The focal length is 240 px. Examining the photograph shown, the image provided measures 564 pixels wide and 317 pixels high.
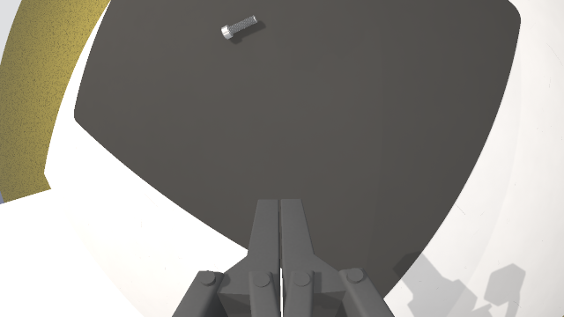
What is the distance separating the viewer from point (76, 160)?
277mm

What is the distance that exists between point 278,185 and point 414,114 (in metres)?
0.133

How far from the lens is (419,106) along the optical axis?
0.176 meters

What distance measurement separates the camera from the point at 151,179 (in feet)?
0.794

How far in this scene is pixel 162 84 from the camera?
22.2 cm

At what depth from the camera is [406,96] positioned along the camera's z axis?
0.581 feet

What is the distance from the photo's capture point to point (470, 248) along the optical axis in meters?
0.181

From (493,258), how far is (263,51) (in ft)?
1.061

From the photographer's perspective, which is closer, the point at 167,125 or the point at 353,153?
the point at 353,153

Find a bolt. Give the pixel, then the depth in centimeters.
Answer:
[238, 27], 18.9 centimeters

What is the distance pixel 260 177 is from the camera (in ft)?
0.701

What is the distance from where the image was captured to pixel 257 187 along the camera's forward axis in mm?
216

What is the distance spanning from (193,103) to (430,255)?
0.277 m

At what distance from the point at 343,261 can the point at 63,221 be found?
0.553 meters

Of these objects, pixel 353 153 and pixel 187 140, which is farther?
pixel 187 140

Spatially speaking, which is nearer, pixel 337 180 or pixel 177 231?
pixel 337 180

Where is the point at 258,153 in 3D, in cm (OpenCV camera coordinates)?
(-2.1, -0.4, 21.1)

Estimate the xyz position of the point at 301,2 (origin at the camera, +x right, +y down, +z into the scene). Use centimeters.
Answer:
(1.8, -13.9, 18.2)
